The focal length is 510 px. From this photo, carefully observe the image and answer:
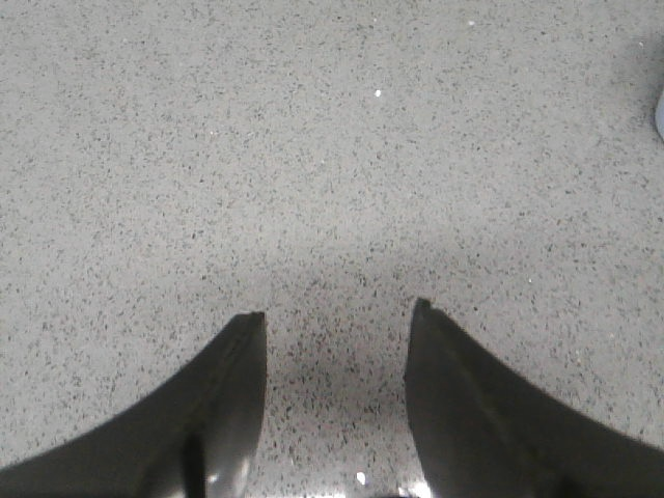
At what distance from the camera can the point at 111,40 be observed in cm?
37.4

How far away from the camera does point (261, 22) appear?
0.37 m

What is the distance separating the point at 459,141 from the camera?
1.076 feet

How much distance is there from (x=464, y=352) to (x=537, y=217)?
237 millimetres

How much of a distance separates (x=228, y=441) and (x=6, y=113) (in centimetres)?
36.3

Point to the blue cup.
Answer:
[660,114]

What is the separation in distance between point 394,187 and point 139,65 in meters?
0.20

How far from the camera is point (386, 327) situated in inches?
11.49

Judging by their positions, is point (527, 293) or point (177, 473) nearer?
point (177, 473)

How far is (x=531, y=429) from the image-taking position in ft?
0.23

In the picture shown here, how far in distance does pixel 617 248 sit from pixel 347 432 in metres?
0.19

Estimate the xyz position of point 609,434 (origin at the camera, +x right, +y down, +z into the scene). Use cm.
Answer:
(3.7, 2.8, 6.9)

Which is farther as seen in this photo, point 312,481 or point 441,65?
point 441,65

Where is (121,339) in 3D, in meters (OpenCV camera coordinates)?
(-0.124, 0.067, 0.300)

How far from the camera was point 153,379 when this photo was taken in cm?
29.1

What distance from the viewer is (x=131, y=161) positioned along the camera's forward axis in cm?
34.0

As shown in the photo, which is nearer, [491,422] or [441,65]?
[491,422]

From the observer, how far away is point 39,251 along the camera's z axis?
323mm
